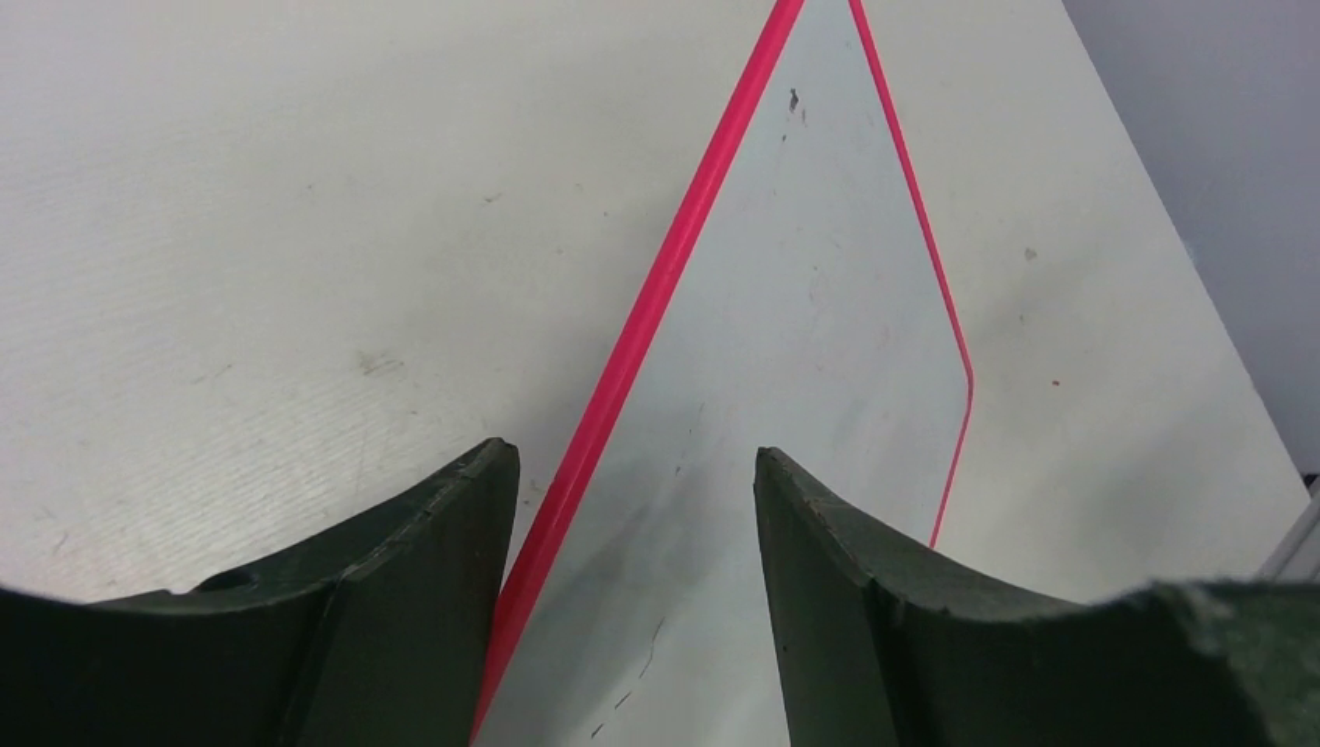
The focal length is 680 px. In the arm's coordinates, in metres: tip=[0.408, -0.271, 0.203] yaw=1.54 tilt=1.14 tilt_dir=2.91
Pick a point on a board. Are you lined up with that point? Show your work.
Board: pixel (810, 357)
Spot straight below the gripper: (629, 459)
Gap right in the picture ≈ 0.074 m
Gap up in the picture ≈ 0.039 m
Picture right, in the arm's axes = (cos(yaw), sin(yaw)) = (cos(1.54), sin(1.54)) = (0.031, 1.000)
Picture up, in the arm's axes = (-sin(yaw), cos(yaw)) = (-1.000, 0.031)
Move = gap right × picture right + gap up × picture up = 0.074 × (0.031, 1.000) + 0.039 × (-1.000, 0.031) = (-0.037, 0.075) m
Target = tip + move = (0.408, -0.271) + (-0.037, 0.075) = (0.371, -0.196) m
Distance to move = √((-0.037)² + 0.075²) = 0.084 m
Lined up (within 0.02 m)? 0.084 ≥ 0.02, so no
